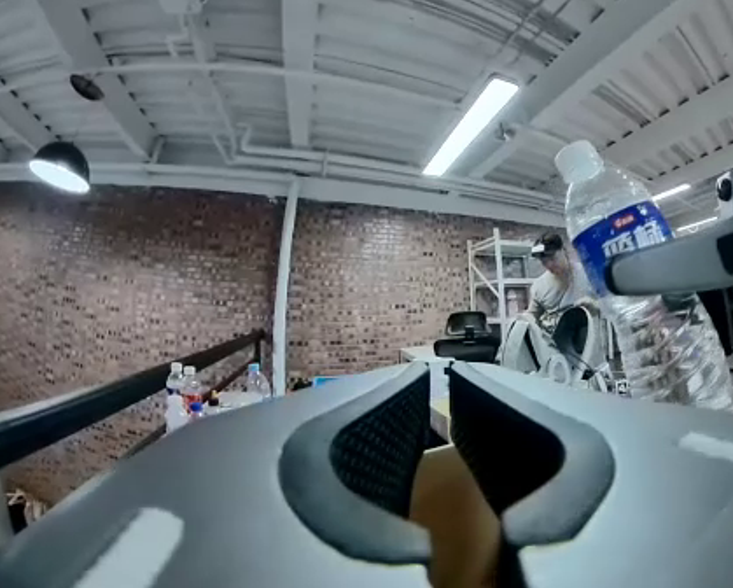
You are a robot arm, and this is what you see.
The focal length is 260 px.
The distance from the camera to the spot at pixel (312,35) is 1.27 m.
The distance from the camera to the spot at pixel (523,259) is 3.12 m.
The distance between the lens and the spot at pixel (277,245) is 2.76 m.
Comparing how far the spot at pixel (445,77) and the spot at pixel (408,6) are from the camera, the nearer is the spot at pixel (408,6).
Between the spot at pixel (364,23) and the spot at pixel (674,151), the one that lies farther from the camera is the spot at pixel (674,151).
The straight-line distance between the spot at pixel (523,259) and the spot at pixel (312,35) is 3.40 m.
